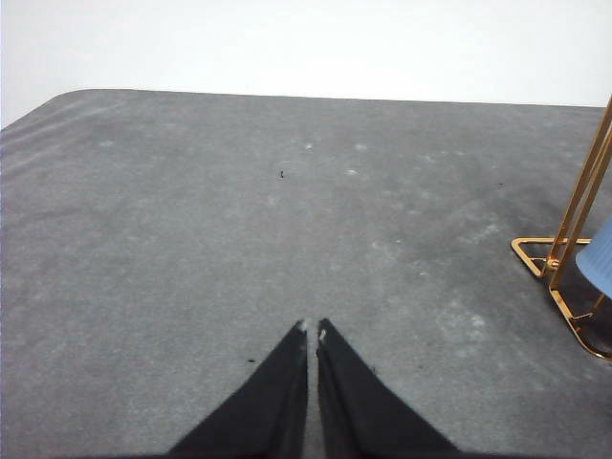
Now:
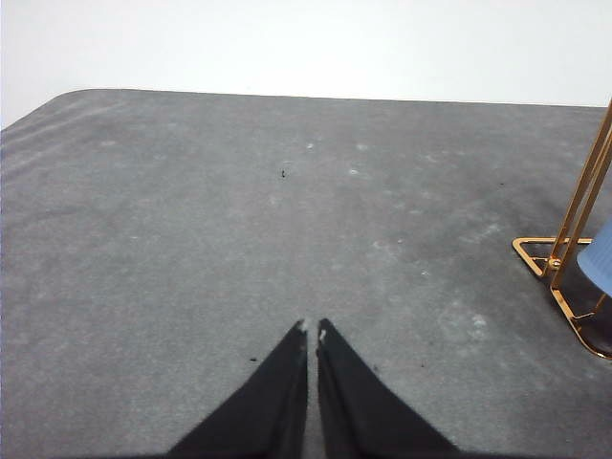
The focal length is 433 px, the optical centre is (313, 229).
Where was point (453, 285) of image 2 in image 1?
[452, 285]
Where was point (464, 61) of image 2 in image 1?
[463, 61]
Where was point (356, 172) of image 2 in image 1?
[355, 173]
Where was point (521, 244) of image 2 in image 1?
[520, 244]
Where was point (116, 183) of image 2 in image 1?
[114, 183]
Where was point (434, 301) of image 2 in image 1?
[433, 302]
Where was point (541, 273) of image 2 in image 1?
[540, 273]
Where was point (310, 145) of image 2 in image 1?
[309, 146]
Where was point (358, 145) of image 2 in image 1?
[357, 146]
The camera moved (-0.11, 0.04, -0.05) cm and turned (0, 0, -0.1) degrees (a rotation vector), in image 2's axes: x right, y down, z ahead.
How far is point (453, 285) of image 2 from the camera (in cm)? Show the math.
In image 1: (452, 285)
Lens distortion: small
With the camera's turn undone = (452, 285) rotated by (0, 0, 0.1) degrees = (452, 285)
Parallax in x = 452 - 453 = -1 px, too small to triangulate
Estimated depth ~ 32.7 cm
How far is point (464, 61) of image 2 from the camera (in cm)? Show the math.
In image 1: (463, 61)
Lens distortion: small
With the camera's turn undone = (463, 61) rotated by (0, 0, 0.1) degrees = (463, 61)
Parallax in x = 463 - 464 = -1 px, too small to triangulate
Estimated depth ~ 68.7 cm
